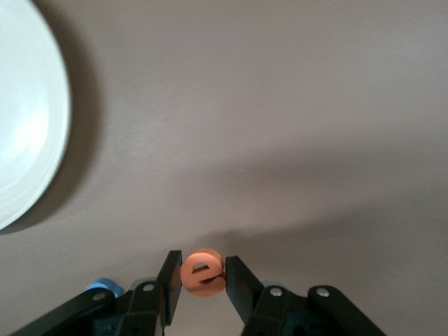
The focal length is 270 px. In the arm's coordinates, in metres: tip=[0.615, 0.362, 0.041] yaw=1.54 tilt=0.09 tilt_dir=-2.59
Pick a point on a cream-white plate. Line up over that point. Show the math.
Cream-white plate: at (35, 92)
Going straight down, the gripper lands at: (207, 267)
Gap right in the picture ≈ -0.131 m
Gap up in the picture ≈ 0.116 m
Picture right, in the arm's axes = (cos(yaw), sin(yaw)) = (cos(1.54), sin(1.54)) = (0.031, 1.000)
Picture up, in the arm's axes = (-sin(yaw), cos(yaw)) = (-1.000, 0.031)
Move = gap right × picture right + gap up × picture up = -0.131 × (0.031, 1.000) + 0.116 × (-1.000, 0.031) = (-0.120, -0.127) m
New position = tip + move = (0.615, 0.362) + (-0.120, -0.127) = (0.495, 0.235) m
Distance to move = √((-0.120)² + (-0.127)²) = 0.175 m
Lined up to begin with (within 0.02 m)? 0.175 ≥ 0.02, so no
